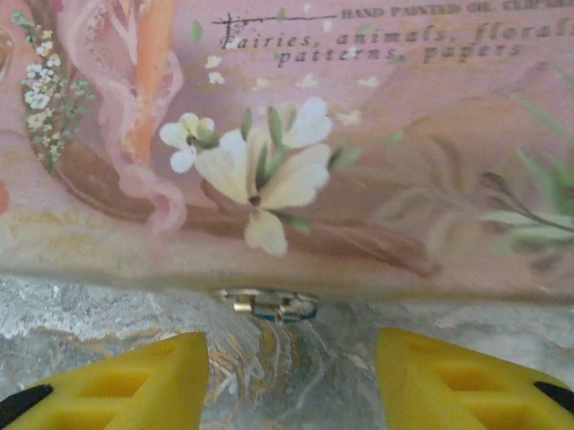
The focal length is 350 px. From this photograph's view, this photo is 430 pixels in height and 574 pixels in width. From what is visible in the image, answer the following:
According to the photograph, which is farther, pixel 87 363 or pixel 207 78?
pixel 87 363

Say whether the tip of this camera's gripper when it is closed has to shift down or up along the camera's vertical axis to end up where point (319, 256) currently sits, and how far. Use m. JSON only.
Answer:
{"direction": "up", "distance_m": 0.028}

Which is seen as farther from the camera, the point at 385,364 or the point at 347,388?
the point at 347,388

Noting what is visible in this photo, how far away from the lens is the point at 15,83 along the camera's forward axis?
81mm

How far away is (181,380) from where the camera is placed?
0.074m

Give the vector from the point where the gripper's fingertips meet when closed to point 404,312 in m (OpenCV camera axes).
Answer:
(0.046, 0.003, 0.046)

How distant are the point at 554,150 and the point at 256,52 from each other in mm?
61

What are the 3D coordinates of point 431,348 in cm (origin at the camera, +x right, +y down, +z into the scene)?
(3.2, 3.0, 7.8)

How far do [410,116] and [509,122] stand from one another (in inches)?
0.71

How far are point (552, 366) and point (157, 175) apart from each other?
0.500ft

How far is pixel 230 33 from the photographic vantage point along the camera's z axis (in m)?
0.077

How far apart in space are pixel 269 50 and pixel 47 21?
0.182 feet

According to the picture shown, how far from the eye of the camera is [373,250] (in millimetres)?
63

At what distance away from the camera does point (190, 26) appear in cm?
7.8

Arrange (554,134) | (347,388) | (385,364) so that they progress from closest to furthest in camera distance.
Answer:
1. (554,134)
2. (385,364)
3. (347,388)

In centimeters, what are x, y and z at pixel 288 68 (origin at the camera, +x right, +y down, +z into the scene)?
(0.0, -3.1, 7.3)

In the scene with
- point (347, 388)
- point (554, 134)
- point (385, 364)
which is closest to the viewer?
point (554, 134)

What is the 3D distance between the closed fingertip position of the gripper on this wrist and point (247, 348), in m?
0.058

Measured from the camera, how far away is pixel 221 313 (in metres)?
0.149

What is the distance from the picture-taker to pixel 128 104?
7.6 cm

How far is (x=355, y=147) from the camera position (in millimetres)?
68

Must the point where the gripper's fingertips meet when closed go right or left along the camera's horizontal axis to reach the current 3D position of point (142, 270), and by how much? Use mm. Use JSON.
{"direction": "left", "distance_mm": 30}

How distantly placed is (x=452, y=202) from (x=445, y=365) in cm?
3.4

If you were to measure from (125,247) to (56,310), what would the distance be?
121mm

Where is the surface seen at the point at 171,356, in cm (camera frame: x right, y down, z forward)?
(-2.6, 3.1, 7.7)

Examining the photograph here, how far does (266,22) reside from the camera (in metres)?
0.076
